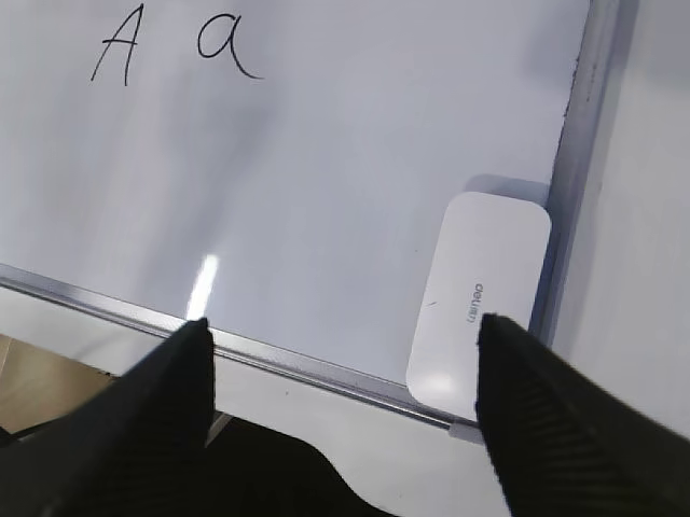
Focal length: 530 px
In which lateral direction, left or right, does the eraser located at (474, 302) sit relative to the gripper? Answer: Right.
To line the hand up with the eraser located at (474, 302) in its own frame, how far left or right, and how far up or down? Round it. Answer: 8 centimeters to the right; 9 centimeters down.
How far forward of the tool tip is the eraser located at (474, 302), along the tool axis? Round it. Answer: Roughly 17 centimeters.
